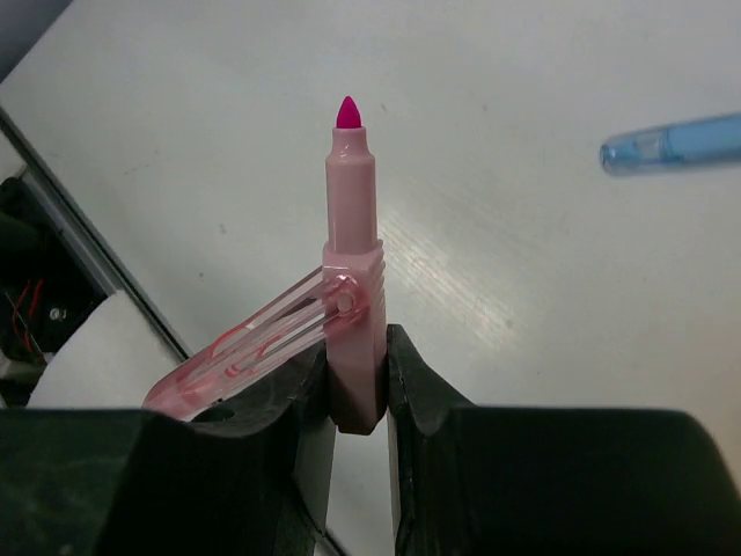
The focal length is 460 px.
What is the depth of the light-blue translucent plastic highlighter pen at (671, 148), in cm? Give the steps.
Actual span ~ 2.6 cm
Edges: (669, 126), (673, 168)
Span in pixels = sqrt((673 - 669)**2 + (168 - 126)**2) = 42 px
Depth = focal length * actual span / span in pixels = 460 * 2.6 / 42 = 28.5 cm
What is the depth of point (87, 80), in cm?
47.5
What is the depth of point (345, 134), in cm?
9.2
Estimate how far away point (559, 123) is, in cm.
30.5
